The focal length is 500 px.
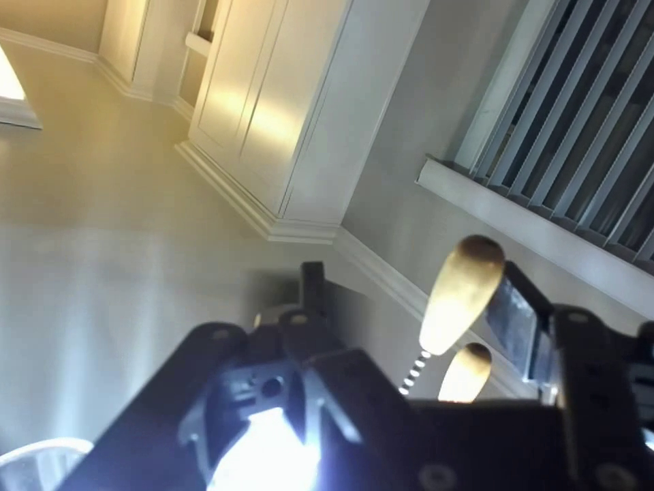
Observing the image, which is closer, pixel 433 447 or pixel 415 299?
pixel 433 447

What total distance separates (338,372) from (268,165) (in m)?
1.83

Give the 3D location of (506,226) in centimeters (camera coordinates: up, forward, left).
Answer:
(5.7, 151.6, -54.0)

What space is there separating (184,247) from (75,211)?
331 millimetres

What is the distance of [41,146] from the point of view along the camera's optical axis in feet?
5.97

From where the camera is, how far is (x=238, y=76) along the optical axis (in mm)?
2068

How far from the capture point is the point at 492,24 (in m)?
1.58

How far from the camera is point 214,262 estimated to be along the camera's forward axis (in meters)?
1.50

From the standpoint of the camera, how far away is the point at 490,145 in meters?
1.63

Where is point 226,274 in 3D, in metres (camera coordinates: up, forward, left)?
(-0.086, 1.470, 0.297)

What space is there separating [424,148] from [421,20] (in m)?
0.45

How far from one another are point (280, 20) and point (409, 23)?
46.8 cm

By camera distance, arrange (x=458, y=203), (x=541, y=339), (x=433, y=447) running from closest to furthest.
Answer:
(x=433, y=447)
(x=541, y=339)
(x=458, y=203)

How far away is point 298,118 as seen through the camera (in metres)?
1.75

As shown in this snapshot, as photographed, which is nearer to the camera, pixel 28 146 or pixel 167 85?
pixel 28 146

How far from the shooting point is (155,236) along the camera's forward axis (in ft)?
4.95

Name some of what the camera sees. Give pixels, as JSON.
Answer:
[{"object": "smaller knob", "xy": [466, 376]}, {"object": "bright glow", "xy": [268, 457]}, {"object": "larger knob", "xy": [459, 296]}]

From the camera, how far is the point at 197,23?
2.99 m
